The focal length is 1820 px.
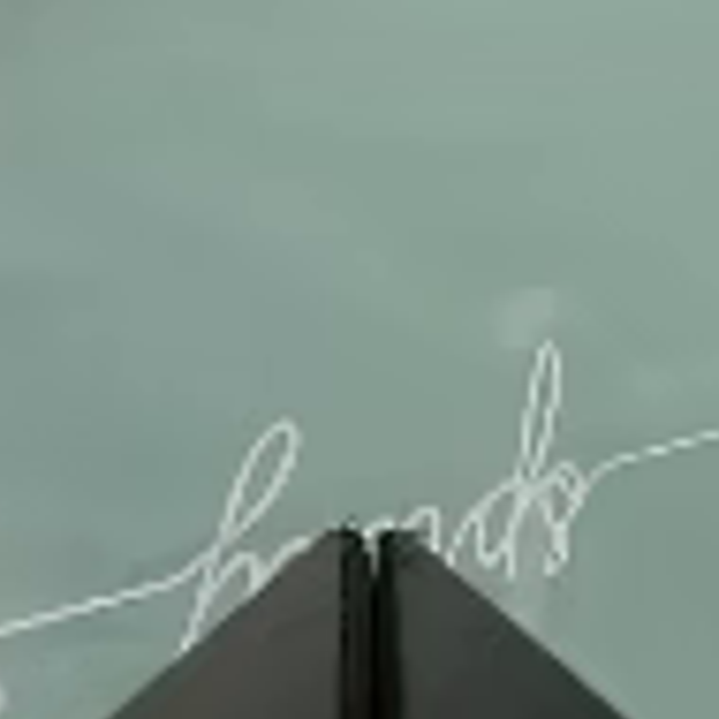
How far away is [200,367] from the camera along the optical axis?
30.8 cm

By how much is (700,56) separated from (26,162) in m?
0.161

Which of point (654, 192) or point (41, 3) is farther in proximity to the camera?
point (654, 192)

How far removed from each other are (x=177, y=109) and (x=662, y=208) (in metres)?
0.118

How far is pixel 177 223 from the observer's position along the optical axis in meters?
0.305

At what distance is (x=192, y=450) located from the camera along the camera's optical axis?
307 millimetres

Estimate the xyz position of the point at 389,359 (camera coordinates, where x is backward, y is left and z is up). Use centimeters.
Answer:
(-33.2, -0.6, 0.0)

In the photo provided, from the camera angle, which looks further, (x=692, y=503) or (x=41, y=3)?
(x=692, y=503)

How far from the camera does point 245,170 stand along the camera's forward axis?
0.313 metres

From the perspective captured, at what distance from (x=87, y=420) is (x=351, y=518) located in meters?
0.057

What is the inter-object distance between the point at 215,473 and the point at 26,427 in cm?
3.6

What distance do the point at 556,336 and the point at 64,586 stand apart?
4.55 inches

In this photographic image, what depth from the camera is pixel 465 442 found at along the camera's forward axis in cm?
34.4

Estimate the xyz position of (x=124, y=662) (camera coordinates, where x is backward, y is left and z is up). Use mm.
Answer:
(-299, 38, -49)

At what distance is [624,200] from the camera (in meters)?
0.370

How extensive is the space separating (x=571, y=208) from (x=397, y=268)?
46 mm

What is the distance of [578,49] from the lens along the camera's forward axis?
362mm

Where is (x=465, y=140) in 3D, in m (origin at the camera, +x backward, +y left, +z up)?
(-0.344, -0.020, 0.042)

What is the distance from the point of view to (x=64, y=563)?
0.959 feet

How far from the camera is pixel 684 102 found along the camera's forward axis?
38.1 cm
